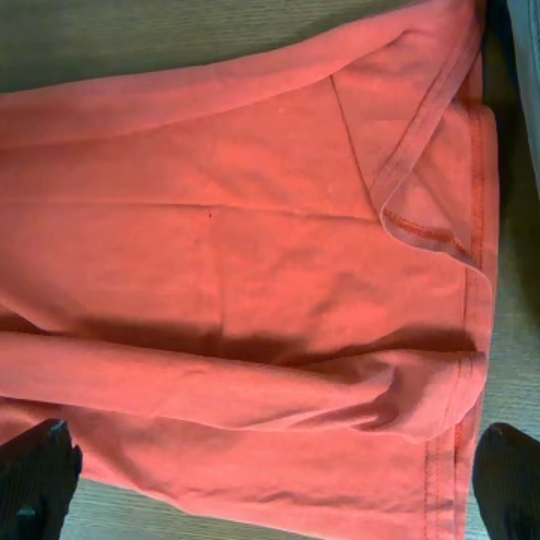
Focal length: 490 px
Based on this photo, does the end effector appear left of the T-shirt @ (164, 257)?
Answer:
No
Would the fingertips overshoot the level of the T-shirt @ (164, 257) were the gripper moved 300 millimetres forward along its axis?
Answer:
Yes
